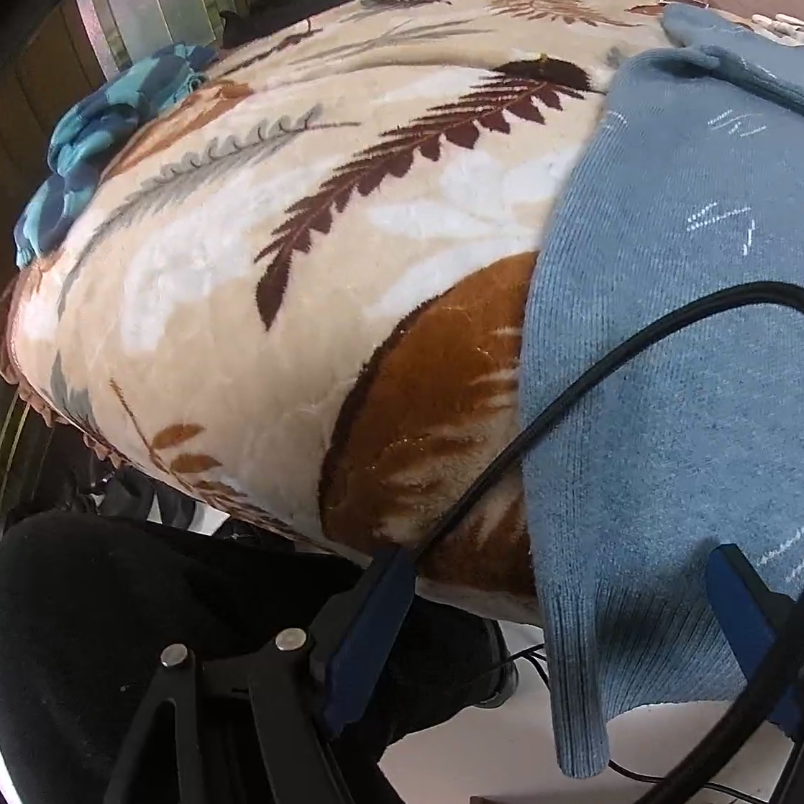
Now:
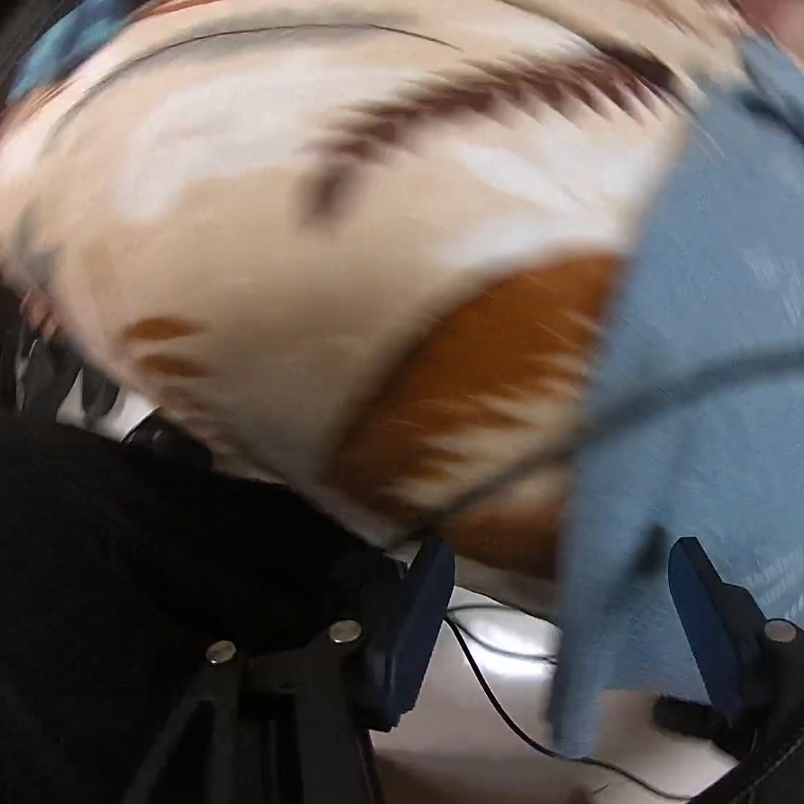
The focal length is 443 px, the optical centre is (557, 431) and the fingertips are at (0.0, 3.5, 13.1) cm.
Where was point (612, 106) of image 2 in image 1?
[520, 121]
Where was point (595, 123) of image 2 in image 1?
[503, 143]
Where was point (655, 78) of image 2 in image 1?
[564, 83]
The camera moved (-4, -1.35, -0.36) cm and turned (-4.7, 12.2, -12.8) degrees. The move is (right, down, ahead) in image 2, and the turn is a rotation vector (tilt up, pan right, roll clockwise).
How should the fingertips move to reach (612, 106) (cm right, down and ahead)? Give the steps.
Match in image 1: (520, 121)
Lens distortion: noticeable, but triangulation still works here
Without the rotation = (520, 121) rotated by (4.7, -12.2, 12.8) degrees = (499, 43)
Parallax in x = 499 - 612 = -113 px
Pixels from centre = 499 - 557 = -58 px
Depth = (focal length * move right - pixels from centre * move ahead) / parallax = (443 * (-4) - (-58) * (-0.36)) / (-113) = (-1772 - 20.88) / (-113) = -1792.88 / (-113) = 15.9 cm
Right of the camera ~ 2.5 cm
Down from the camera ~ -14.7 cm
Offset = (right, down, depth) - fingertips = (2.5, -14.7, 15.9) - (0.0, 3.5, 13.1) = (2.5, -18.2, 2.8) cm
Is that point where the fingertips would close? no
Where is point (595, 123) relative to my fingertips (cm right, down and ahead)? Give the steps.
Match in image 1: (503, 143)
Lens distortion: noticeable, but triangulation still works here
Without the rotation = (503, 143) rotated by (4.7, -12.2, 12.8) degrees = (475, 60)
Parallax in x = 475 - 595 = -120 px
Pixels from centre = 475 - 557 = -82 px
Depth = (focal length * move right - pixels from centre * move ahead) / parallax = (443 * (-4) - (-82) * (-0.36)) / (-120) = (-1772 - 29.52) / (-120) = -1801.52 / (-120) = 15.0 cm
Right of the camera ~ 1.6 cm
Down from the camera ~ -12.7 cm
Offset = (right, down, depth) - fingertips = (1.6, -12.7, 15.0) - (0.0, 3.5, 13.1) = (1.6, -16.2, 1.9) cm
Is that point where the fingertips would close? no
